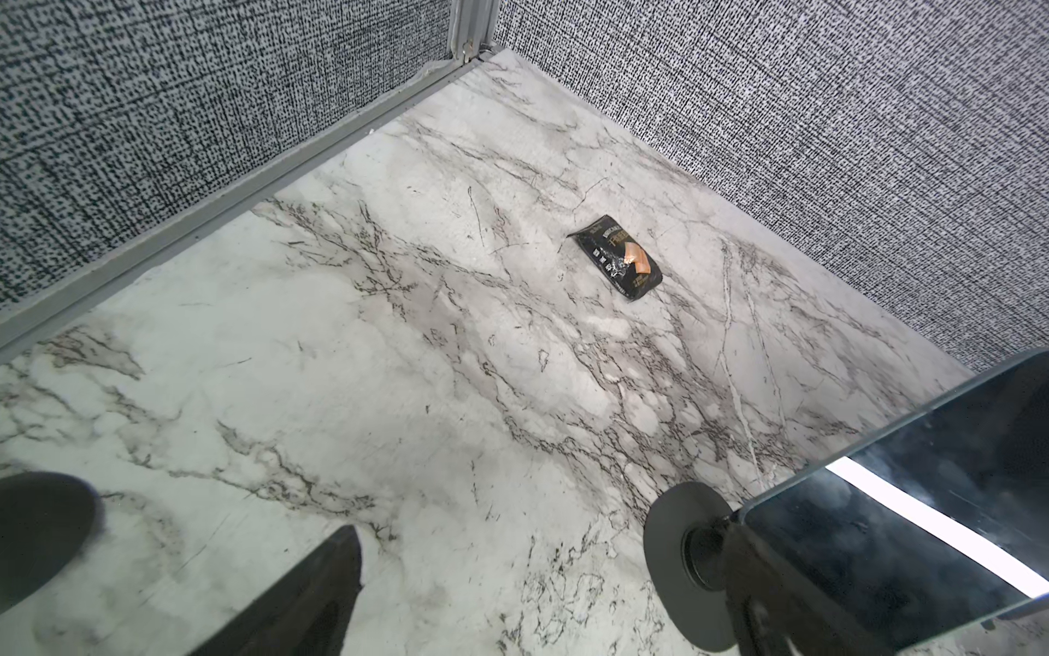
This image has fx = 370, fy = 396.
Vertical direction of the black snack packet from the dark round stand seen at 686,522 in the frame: up
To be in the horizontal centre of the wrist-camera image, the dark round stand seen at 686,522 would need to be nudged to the left.
